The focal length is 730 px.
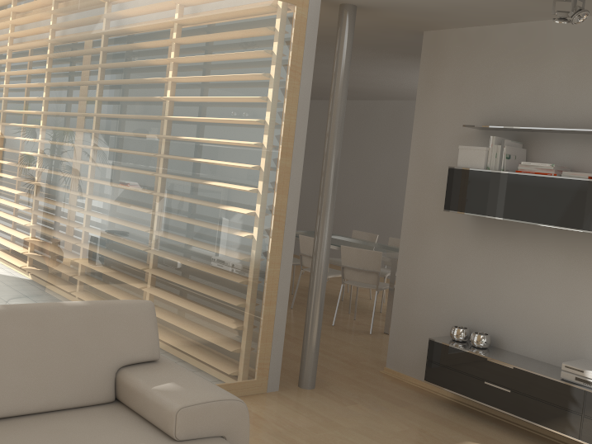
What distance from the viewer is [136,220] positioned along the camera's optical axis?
427cm

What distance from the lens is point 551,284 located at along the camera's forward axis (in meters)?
4.69

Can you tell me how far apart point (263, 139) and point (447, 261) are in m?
1.68

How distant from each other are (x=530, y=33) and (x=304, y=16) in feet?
5.06

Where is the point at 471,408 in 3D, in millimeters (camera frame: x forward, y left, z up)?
(5119, -1229, -1299)

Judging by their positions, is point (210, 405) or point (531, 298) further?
point (531, 298)

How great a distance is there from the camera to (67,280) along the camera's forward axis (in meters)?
4.06

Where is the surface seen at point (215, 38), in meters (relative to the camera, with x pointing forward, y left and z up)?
(4.43, 0.49, 1.11)

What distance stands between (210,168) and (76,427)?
6.38 ft

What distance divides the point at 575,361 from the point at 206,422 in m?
2.49

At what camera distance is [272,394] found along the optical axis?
5.01 metres

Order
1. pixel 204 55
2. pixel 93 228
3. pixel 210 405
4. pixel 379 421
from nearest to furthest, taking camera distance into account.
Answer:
pixel 210 405, pixel 93 228, pixel 204 55, pixel 379 421

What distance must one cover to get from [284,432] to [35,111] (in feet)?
7.43

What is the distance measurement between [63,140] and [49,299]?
85 centimetres

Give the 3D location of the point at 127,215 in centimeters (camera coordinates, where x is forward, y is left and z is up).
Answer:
(423, 96, 4)

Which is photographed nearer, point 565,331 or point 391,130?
point 565,331

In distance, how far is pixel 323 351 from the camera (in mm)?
6302

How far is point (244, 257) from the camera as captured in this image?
4772 millimetres

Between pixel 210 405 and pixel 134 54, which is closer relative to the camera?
pixel 210 405

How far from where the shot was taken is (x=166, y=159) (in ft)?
14.2

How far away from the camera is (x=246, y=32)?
456 cm

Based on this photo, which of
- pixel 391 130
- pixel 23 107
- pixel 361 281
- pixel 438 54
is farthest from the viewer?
pixel 391 130

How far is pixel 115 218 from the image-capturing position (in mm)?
4183
